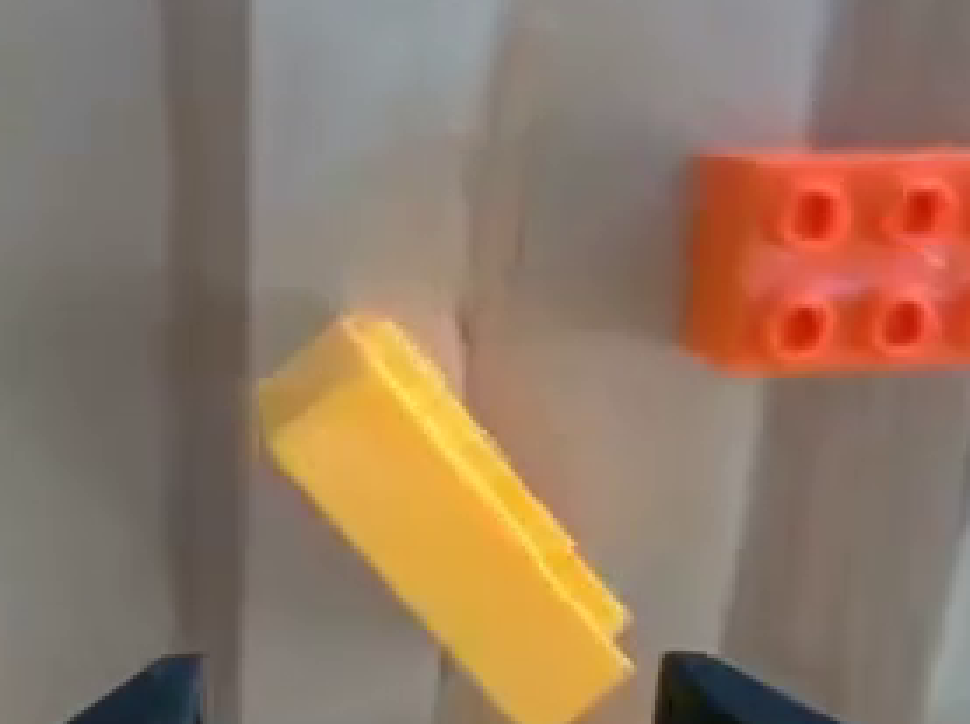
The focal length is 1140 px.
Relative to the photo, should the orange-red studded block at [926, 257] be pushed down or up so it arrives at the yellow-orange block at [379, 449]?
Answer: down
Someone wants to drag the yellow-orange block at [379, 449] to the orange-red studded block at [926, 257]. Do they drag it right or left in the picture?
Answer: right
